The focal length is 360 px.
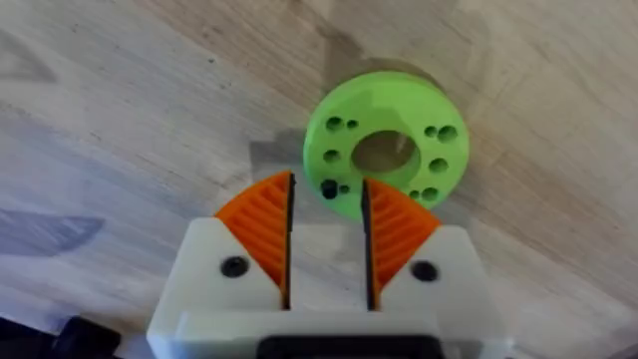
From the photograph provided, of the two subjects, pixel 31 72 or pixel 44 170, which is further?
pixel 44 170

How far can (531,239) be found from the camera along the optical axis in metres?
0.25

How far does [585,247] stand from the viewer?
0.26m

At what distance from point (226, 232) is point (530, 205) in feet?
0.64

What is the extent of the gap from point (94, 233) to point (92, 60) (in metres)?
0.13

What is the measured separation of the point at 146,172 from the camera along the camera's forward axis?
9.02 inches

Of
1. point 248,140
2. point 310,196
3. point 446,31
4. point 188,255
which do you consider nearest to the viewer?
point 188,255

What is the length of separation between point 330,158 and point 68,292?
249 mm

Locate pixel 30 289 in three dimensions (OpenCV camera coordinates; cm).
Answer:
(-23.4, 9.2, 29.0)

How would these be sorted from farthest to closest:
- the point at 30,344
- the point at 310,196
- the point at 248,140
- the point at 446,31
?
the point at 30,344 → the point at 310,196 → the point at 248,140 → the point at 446,31

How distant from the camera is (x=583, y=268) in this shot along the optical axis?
0.876 ft

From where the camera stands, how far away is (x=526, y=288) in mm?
279

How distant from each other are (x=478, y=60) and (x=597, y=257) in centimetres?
18.1

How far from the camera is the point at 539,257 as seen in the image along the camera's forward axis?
262mm

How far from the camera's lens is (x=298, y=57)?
190 mm

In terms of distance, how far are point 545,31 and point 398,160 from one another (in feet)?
0.32

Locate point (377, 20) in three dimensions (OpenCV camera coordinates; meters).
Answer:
(0.027, -0.076, 0.180)

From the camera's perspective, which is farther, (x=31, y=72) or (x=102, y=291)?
(x=102, y=291)

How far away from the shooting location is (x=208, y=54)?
0.19m

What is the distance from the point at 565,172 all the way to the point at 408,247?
0.13 m

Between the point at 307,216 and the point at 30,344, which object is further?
the point at 30,344

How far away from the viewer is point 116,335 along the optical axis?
320mm

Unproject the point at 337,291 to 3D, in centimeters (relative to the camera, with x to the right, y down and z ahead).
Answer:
(1.1, 9.2, 28.4)
